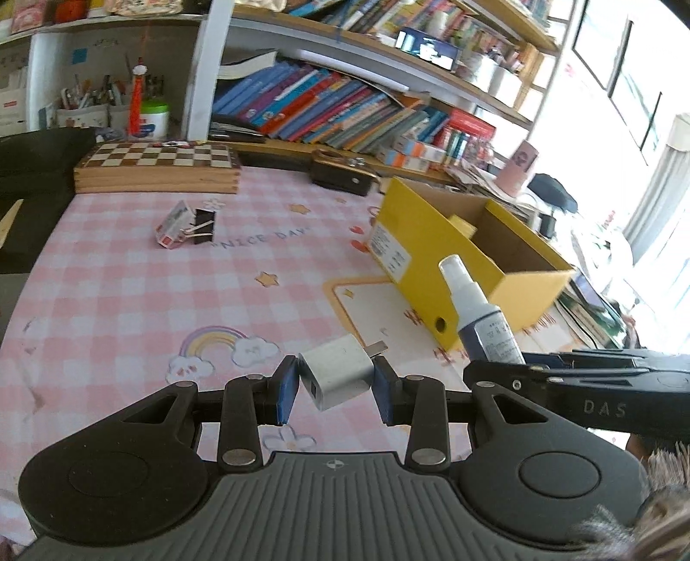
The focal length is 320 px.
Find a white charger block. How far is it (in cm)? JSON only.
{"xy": [337, 373], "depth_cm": 13.4}
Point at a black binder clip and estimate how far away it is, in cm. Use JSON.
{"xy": [201, 227], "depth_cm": 36.8}
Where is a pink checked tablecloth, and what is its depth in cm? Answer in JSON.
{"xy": [130, 276], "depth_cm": 30.2}
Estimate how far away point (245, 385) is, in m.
0.096
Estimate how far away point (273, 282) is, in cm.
36.6
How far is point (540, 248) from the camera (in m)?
0.448
